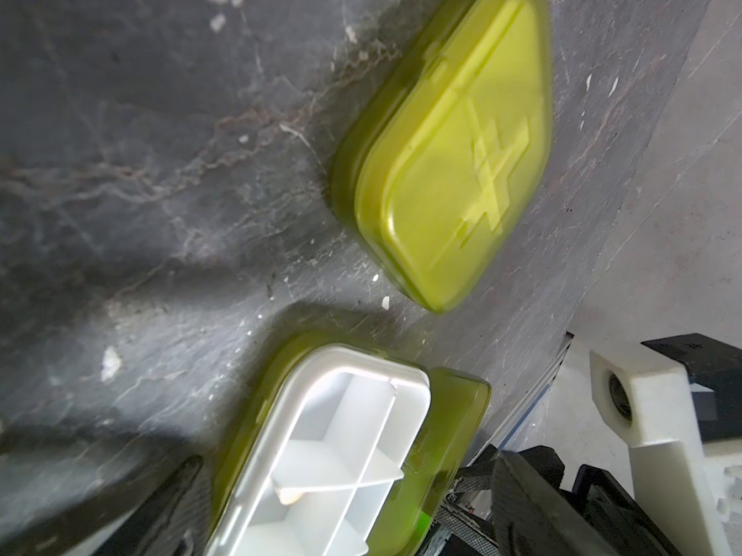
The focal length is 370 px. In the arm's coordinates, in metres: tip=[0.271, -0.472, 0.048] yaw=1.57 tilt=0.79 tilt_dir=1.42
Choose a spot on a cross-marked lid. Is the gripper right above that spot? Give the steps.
Cross-marked lid: pixel (443, 151)
Going straight down, the gripper lands at: (282, 405)
Offset right in the picture ~ 0.036 m
Offset up in the picture ~ 0.070 m
Picture right, in the arm's axes = (cos(yaw), sin(yaw)) = (cos(1.57), sin(1.57)) = (0.001, 1.000)
Picture up, in the arm's axes = (-sin(yaw), cos(yaw)) = (-1.000, 0.001)
Move = offset right * picture right + offset up * picture up = 0.036 * (0.001, 1.000) + 0.070 * (-1.000, 0.001) = (-0.070, 0.036) m
Goal = tip + move = (0.271, -0.472) + (-0.070, 0.036) = (0.201, -0.436) m
Length of the move = sqrt((-0.070)**2 + 0.036**2) = 0.079 m
Lined up (within 0.02 m)? 0.079 >= 0.02, so no
